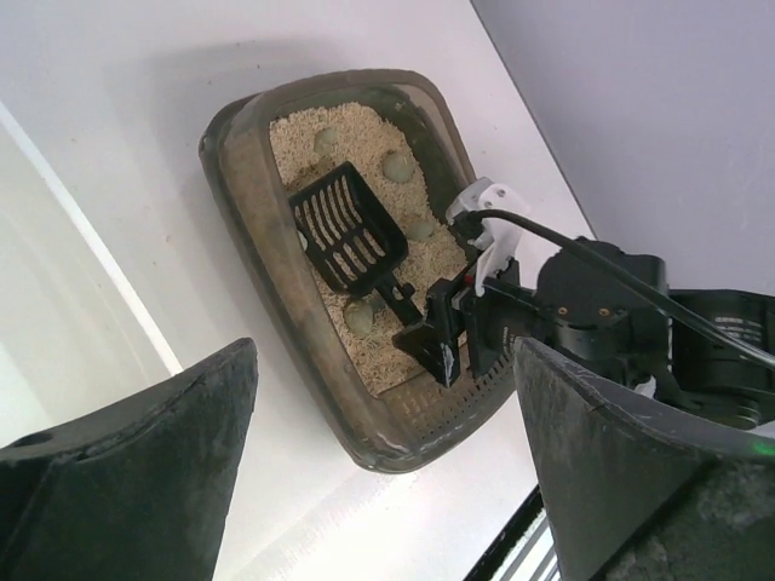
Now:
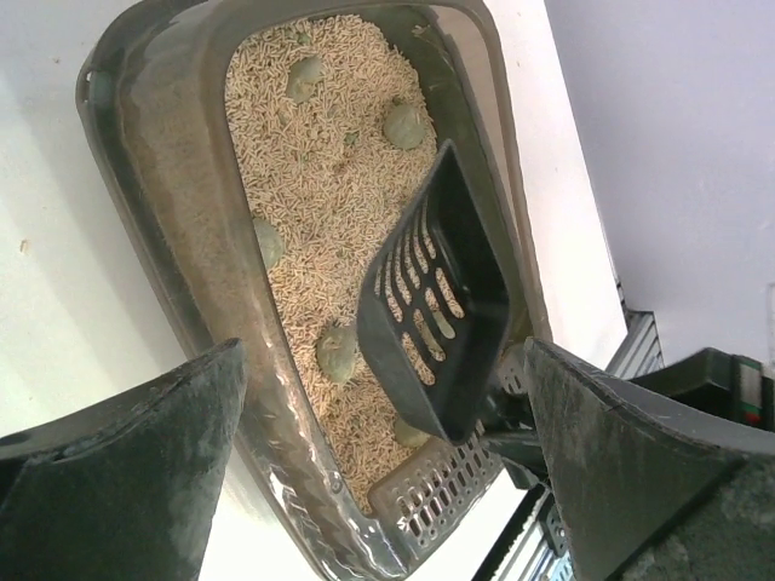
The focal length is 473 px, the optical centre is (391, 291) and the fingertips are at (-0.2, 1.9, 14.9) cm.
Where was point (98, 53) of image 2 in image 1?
[209, 128]
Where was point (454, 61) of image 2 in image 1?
[426, 122]
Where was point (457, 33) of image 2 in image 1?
[422, 103]
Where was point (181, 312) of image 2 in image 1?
[260, 277]
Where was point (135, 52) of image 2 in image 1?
[227, 125]
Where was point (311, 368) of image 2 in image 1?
[340, 324]
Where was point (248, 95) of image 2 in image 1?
[290, 152]
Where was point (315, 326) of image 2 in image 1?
[342, 297]
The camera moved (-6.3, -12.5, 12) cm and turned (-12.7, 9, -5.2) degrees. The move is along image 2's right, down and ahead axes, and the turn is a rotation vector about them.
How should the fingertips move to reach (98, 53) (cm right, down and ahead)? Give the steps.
In image 1: (209, 128)
Lens distortion: small
With the camera's turn undone = (209, 128) rotated by (12.7, -9, 5.2) degrees = (113, -45)
Parallax in y = -45 - 53 = -98 px
Pixels from centre = -45 - 291 = -336 px
Depth = (focal length * move down - pixels from centre * move ahead) / parallax = (473 * (-12.5) - (-336) * 12) / (-98) = (-5912.5 - (-4032)) / (-98) = -1880.5 / (-98) = 19.2 cm
Right of the camera ≈ -12.1 cm
Down from the camera ≈ -9.8 cm
From the fingertips = (right, down, depth) - fingertips = (-12.1, -9.8, 19.2) - (-0.2, 1.9, 14.9) = (-11.9, -11.7, 4.3) cm
Would the fingertips close on that exact spot? no
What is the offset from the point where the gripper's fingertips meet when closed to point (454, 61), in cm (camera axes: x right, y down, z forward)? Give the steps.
In image 1: (426, 122)
Lens distortion: small
With the camera's turn undone = (426, 122) rotated by (12.7, -9, 5.2) degrees = (373, -7)
Parallax in x = 373 - 454 = -81 px
Pixels from centre = 373 - 391 = -18 px
Depth = (focal length * move right - pixels from centre * move ahead) / parallax = (473 * (-6.3) - (-18) * 12) / (-81) = (-2979.9 - (-216)) / (-81) = -2763.9 / (-81) = 34.1 cm
Right of the camera ≈ 4.6 cm
Down from the camera ≈ -16.8 cm
From the fingertips = (right, down, depth) - fingertips = (4.6, -16.8, 34.1) - (-0.2, 1.9, 14.9) = (4.8, -18.7, 19.2) cm
Would the fingertips close on that exact spot? no
